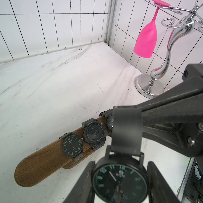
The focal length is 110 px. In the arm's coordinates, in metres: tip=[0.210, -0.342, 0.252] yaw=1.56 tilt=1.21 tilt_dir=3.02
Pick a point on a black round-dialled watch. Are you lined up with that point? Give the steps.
Black round-dialled watch: at (120, 182)
Spot straight below the gripper: (118, 166)
Offset right in the image ≈ -0.003 m
Offset up in the image ≈ -0.013 m
Image right, in the arm's axes = (cos(yaw), sin(yaw)) = (cos(1.56), sin(1.56)) = (0.011, 1.000)
Image up, in the arm's axes = (-sin(yaw), cos(yaw)) = (-1.000, 0.011)
Move = offset right × image right + offset up × image up = -0.003 × (0.011, 1.000) + (-0.013) × (-1.000, 0.011) = (0.013, -0.003) m
New position = tip + move = (0.210, -0.342) + (0.013, -0.003) = (0.223, -0.345) m
Length of the move = √(0.013² + (-0.003)²) = 0.013 m
Lined up (within 0.02 m)? 0.013 < 0.02, so yes
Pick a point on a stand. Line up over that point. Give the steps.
Stand: at (39, 163)
Spot straight below the gripper: (118, 166)
Offset right in the image ≈ -0.103 m
Offset up in the image ≈ 0.032 m
Image right, in the arm's axes = (cos(yaw), sin(yaw)) = (cos(1.56), sin(1.56)) = (0.011, 1.000)
Image up, in the arm's axes = (-sin(yaw), cos(yaw)) = (-1.000, 0.011)
Move = offset right × image right + offset up × image up = -0.103 × (0.011, 1.000) + 0.032 × (-1.000, 0.011) = (-0.033, -0.103) m
New position = tip + move = (0.210, -0.342) + (-0.033, -0.103) = (0.177, -0.445) m
Length of the move = √((-0.033)² + (-0.103)²) = 0.108 m
Lined up already (within 0.02 m)? 0.108 ≥ 0.02, so no
